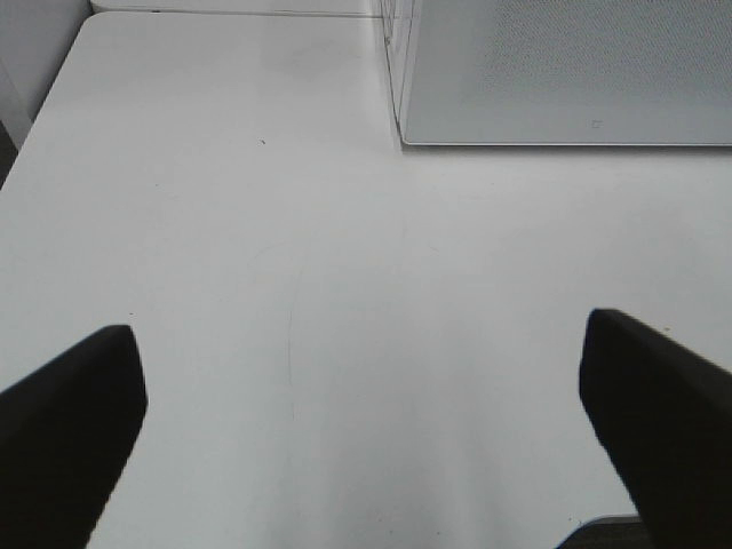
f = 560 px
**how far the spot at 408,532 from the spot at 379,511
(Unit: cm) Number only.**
2.1

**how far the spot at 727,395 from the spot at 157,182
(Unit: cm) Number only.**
49.0

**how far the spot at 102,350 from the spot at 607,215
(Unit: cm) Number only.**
48.3

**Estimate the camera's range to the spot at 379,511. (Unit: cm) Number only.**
34.2

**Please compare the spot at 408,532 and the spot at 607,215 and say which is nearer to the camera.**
spot at 408,532

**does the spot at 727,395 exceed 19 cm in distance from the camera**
no

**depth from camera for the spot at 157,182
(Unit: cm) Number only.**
50.5

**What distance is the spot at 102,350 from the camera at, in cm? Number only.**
10.5

